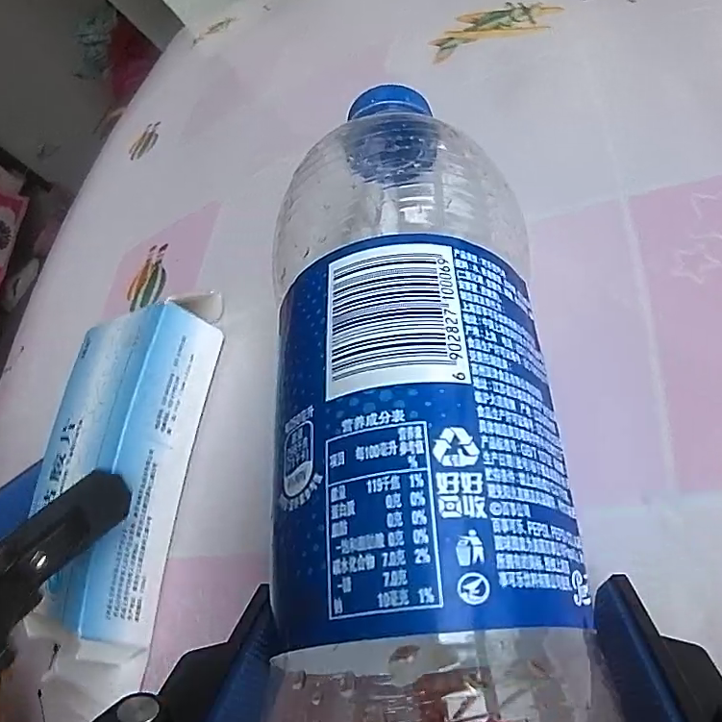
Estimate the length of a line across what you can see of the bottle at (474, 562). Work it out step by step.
Physical size ≈ 5.4 cm
Edge pixels: (274, 566), (582, 560)
Size in pixels = √((582 − 274)² + (566 − 560)²) = 308 px
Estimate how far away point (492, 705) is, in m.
0.08
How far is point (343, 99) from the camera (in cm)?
27.0
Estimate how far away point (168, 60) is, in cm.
51.4
